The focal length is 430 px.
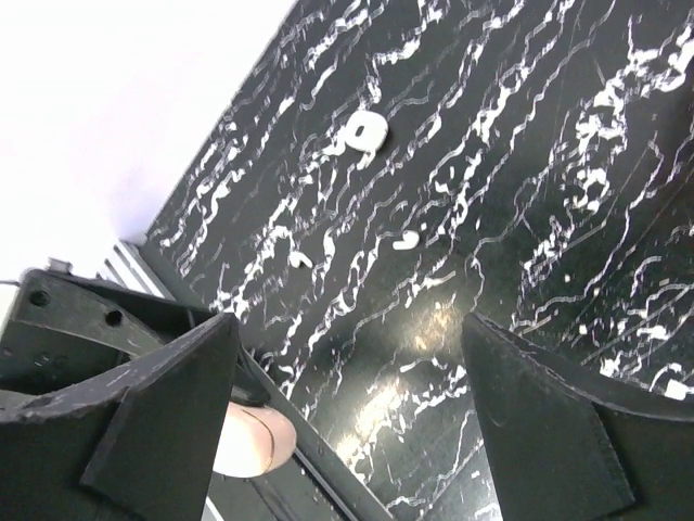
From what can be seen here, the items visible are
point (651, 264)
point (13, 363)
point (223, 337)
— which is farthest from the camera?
point (651, 264)

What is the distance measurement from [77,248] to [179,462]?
2.373 feet

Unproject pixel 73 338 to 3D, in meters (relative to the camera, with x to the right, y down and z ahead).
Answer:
(-0.138, 0.036, 0.208)

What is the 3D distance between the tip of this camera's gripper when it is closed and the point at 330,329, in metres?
0.357

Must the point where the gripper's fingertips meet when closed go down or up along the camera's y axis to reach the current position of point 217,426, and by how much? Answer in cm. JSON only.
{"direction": "down", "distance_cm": 2.8}

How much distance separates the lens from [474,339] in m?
0.131

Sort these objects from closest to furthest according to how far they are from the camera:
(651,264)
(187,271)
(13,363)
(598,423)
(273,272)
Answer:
(598,423), (13,363), (651,264), (273,272), (187,271)

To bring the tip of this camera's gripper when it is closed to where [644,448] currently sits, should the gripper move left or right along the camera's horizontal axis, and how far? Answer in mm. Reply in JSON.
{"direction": "right", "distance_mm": 40}

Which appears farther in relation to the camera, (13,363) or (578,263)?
(578,263)

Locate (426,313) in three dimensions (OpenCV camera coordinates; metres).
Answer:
(0.080, 0.051, 0.451)

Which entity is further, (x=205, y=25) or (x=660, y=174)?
(x=205, y=25)

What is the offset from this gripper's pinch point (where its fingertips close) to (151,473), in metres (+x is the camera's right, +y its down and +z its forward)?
(-0.039, 0.023, -0.064)

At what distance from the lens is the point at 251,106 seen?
656 millimetres

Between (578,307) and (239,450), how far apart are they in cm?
33.7

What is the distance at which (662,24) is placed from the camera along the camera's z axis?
1.340 feet

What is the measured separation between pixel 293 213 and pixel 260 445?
1.406ft

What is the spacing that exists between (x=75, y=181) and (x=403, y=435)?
588 mm

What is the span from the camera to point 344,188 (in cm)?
53.8

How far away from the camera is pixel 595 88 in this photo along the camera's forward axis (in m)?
0.423

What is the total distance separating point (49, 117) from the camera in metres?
0.563

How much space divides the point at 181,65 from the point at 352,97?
0.930 feet

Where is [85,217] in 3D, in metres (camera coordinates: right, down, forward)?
(-0.424, -0.075, 0.670)

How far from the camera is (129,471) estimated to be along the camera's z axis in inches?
3.03

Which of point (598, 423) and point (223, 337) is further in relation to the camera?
point (223, 337)

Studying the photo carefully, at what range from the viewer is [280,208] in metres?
0.579

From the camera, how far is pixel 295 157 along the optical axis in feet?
1.928

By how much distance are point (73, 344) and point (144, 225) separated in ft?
1.829
